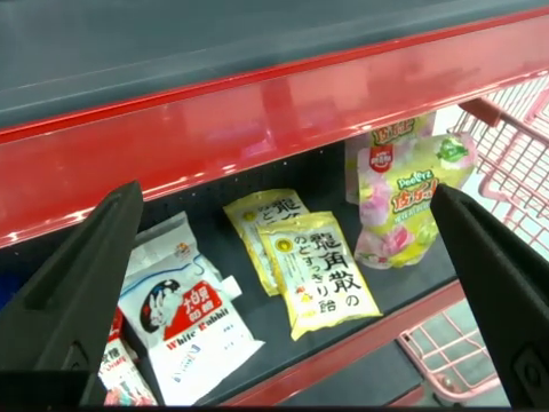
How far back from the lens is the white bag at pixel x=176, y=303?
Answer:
48.8 cm.
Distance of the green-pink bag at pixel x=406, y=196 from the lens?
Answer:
51.9 cm.
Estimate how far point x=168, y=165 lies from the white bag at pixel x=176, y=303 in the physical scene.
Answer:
37.2 cm.
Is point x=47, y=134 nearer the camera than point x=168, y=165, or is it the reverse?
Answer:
Point x=47, y=134.
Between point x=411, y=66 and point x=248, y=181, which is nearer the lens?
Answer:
Point x=411, y=66.
